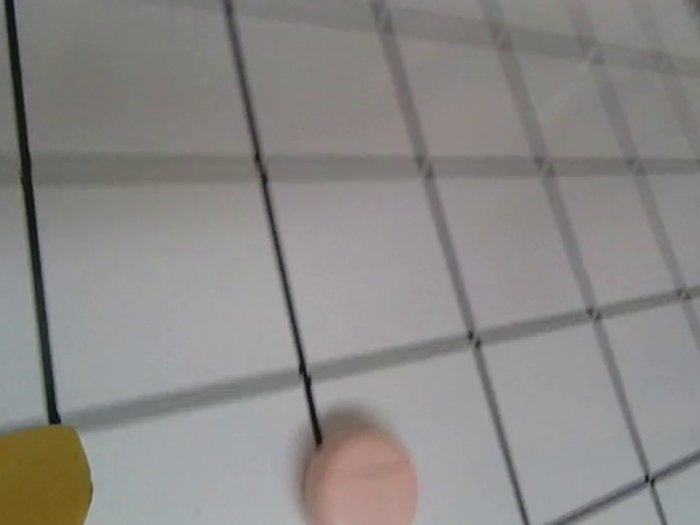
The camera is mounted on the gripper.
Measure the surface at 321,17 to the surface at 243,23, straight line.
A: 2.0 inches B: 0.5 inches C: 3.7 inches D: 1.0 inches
A
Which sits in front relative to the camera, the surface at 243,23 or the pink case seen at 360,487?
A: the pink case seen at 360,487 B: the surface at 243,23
A
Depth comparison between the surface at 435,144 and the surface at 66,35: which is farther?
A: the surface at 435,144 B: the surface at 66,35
A
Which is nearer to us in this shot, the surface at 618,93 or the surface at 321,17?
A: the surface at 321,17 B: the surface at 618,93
A
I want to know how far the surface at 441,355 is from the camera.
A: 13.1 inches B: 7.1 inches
A
